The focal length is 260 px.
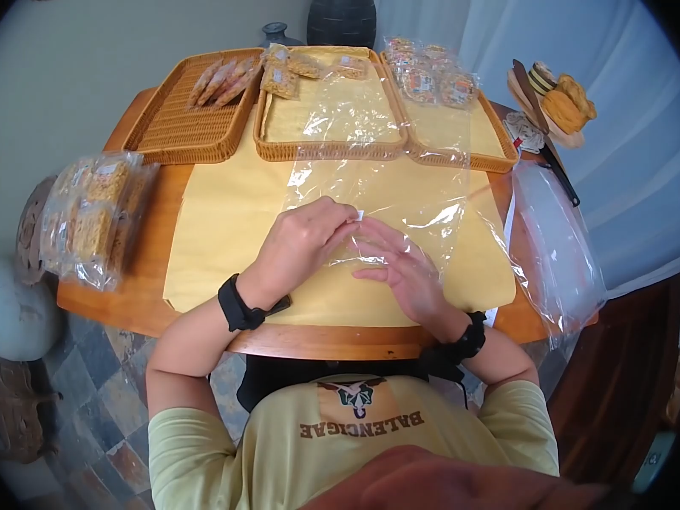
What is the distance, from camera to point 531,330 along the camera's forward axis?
0.334 m

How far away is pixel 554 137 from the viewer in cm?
33.1

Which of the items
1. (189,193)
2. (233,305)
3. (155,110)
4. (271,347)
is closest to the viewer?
(233,305)

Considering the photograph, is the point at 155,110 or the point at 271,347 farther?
the point at 155,110

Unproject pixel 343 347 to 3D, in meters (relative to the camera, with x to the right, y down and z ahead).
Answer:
(0.005, 0.119, 0.319)

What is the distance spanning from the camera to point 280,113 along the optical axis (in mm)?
415

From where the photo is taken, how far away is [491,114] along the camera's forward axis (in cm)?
44.3

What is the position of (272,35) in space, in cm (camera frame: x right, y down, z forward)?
(-31.4, -106.2, 89.5)

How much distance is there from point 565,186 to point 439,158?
1.266 feet

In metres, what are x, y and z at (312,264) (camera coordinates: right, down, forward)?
(-0.026, 0.009, 0.241)

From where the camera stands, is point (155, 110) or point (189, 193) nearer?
point (189, 193)

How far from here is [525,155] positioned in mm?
455

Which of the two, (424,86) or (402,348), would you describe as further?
(424,86)

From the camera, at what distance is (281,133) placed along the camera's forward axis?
0.399 metres

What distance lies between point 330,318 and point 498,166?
0.407 metres

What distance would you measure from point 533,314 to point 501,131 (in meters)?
0.369

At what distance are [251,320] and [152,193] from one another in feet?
1.045

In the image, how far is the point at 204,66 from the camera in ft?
1.509

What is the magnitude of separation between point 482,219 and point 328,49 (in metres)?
0.500

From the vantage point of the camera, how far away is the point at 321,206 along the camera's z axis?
0.240 meters

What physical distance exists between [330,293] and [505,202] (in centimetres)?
35.7

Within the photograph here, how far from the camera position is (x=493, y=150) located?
0.424 meters

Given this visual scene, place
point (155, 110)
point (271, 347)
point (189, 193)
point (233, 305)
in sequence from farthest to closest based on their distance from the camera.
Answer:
1. point (155, 110)
2. point (189, 193)
3. point (271, 347)
4. point (233, 305)
